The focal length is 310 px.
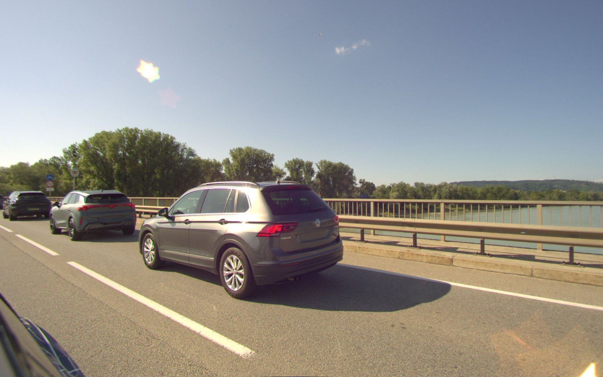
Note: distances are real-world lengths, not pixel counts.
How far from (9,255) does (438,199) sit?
35.0 ft

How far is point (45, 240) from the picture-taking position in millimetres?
10416

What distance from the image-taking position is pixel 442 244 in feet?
23.7

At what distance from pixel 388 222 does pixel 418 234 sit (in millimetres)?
781

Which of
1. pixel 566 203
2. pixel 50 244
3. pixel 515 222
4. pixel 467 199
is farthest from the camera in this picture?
pixel 50 244

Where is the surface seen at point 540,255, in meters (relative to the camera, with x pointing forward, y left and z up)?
(5.87, -4.56, -1.24)

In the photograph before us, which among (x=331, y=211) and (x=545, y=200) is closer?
(x=331, y=211)

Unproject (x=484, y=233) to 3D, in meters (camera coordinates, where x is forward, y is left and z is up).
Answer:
(5.81, -3.48, -0.83)

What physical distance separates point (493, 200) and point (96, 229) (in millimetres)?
10818

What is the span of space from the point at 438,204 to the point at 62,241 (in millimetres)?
11372

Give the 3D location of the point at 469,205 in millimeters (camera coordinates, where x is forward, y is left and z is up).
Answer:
(7173, -3949, -395)

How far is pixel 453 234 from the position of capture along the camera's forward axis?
615cm

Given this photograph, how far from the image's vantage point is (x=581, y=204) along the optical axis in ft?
19.7

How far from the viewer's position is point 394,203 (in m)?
8.36

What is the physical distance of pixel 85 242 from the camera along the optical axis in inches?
383

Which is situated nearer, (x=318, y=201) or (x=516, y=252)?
(x=318, y=201)

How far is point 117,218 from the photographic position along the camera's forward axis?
32.7ft

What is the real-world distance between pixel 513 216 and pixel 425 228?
198 cm

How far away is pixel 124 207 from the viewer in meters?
10.1

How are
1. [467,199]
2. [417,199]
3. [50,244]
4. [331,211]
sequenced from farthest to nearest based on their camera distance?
[50,244] → [417,199] → [467,199] → [331,211]

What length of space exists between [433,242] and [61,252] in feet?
30.3

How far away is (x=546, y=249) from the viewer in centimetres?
640

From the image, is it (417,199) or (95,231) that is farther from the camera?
(95,231)
